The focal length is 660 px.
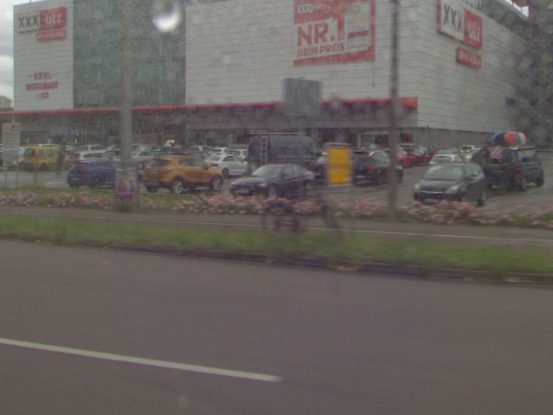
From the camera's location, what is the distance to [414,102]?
74.7m

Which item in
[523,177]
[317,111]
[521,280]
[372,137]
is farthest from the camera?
[372,137]

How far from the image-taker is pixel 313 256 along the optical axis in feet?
34.6

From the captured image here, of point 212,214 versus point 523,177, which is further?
point 523,177

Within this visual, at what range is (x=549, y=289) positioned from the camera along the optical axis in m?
8.42

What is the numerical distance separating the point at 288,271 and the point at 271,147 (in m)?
26.3

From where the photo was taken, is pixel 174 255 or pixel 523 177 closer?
pixel 174 255

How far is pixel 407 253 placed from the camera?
1007 cm

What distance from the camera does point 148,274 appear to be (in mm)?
9574

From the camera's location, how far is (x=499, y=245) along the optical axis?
11346 mm

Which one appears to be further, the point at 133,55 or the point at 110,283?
the point at 133,55

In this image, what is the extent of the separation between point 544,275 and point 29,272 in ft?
23.7

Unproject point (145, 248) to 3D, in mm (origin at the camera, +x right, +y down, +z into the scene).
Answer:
(-2430, 713, 12327)

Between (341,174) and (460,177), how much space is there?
45.6 feet

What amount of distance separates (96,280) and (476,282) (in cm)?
514

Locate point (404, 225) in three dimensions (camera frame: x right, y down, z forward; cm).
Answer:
(279, 37, 1435)

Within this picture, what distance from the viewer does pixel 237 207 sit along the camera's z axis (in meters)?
17.8

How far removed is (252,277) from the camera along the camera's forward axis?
934 centimetres

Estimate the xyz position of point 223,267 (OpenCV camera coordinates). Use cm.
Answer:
(-82, 89, 1034)

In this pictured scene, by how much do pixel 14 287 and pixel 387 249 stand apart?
18.3 feet

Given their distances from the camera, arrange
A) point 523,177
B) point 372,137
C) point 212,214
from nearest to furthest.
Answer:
1. point 212,214
2. point 523,177
3. point 372,137

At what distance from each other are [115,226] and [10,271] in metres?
4.39

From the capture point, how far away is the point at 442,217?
14.3 meters
